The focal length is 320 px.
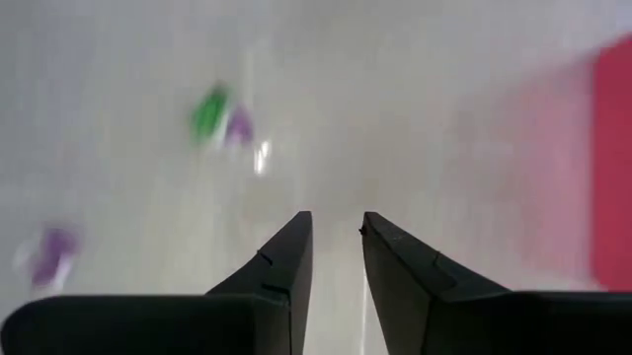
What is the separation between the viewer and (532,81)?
8.20 inches

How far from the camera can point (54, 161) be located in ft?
0.68

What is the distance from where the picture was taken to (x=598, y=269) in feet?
0.67

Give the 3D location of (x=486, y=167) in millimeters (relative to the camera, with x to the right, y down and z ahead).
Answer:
(113, -5, 210)

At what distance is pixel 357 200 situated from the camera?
8.28 inches

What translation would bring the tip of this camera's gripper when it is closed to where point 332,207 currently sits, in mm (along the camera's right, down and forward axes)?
(1, 3, 101)

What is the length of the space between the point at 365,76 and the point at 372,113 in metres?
0.03

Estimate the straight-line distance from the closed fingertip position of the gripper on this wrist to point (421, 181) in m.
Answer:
0.12

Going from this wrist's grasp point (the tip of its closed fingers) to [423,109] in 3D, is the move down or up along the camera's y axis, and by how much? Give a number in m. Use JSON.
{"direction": "up", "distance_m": 0.061}

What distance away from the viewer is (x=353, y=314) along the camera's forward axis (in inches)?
8.39

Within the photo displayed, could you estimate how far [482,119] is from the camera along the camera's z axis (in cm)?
20.9

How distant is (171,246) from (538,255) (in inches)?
9.64

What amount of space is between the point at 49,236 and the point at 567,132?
13.72 inches

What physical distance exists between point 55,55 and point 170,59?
2.95 inches

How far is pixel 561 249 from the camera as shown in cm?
21.2

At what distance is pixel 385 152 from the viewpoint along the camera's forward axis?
0.21 meters

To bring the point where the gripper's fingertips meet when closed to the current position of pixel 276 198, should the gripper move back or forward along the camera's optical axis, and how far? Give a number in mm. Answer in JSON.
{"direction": "forward", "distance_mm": 101}

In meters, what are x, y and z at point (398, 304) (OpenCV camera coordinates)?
(0.020, 0.031, 0.076)

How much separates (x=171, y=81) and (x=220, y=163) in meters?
0.06

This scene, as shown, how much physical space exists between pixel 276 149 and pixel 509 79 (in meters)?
0.16

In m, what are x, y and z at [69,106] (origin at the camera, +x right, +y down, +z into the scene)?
(-0.160, -0.045, 0.207)

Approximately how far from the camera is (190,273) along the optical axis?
0.694 ft
